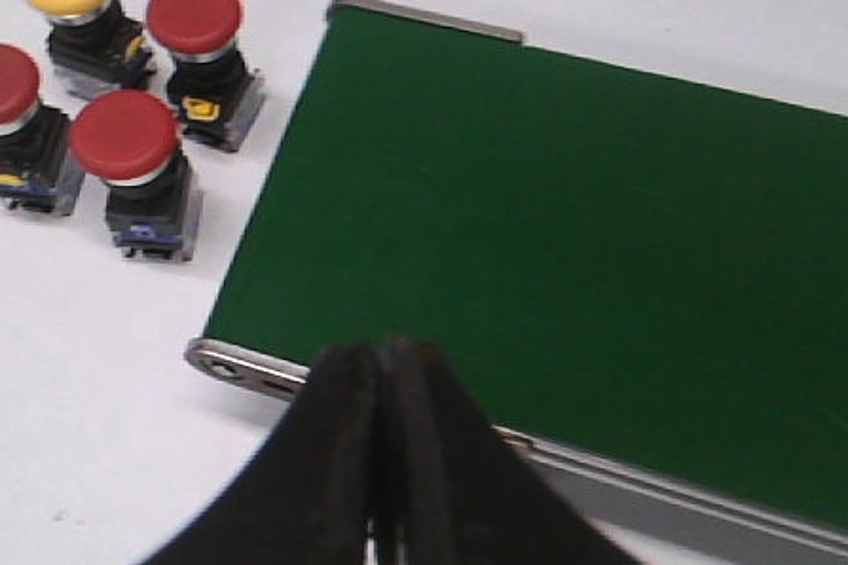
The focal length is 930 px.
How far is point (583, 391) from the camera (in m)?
0.292
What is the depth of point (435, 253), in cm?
31.7
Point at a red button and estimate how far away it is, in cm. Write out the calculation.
Position in the image: (194, 16)
Edges: (147, 15), (241, 15)
Span in the image = 241 - 147 = 94 px
Physical span ~ 3.7 cm
Depth = focal length * physical span / span in the image = 930 * 3.7 / 94 = 36.6 cm
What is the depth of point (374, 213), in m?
0.325
